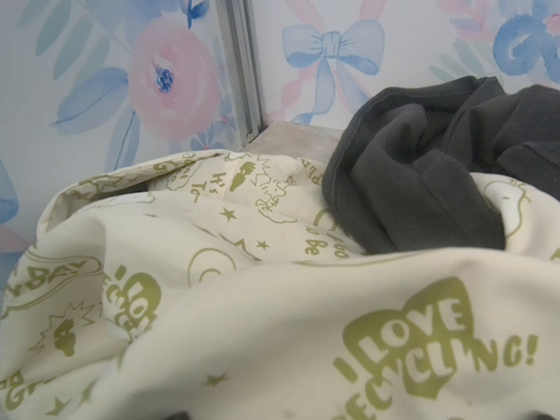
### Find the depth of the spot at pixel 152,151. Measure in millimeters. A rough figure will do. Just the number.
430

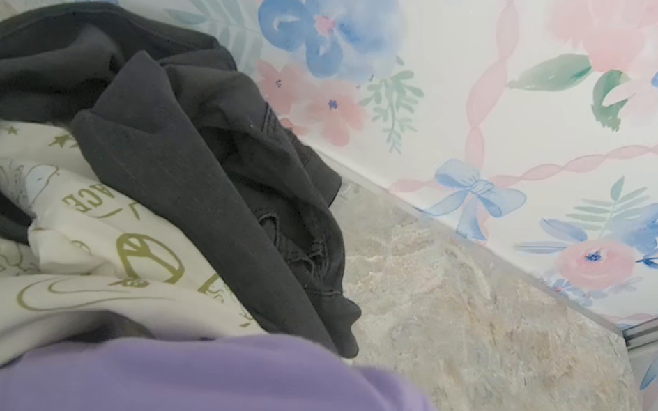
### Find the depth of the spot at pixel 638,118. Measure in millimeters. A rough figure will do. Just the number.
511

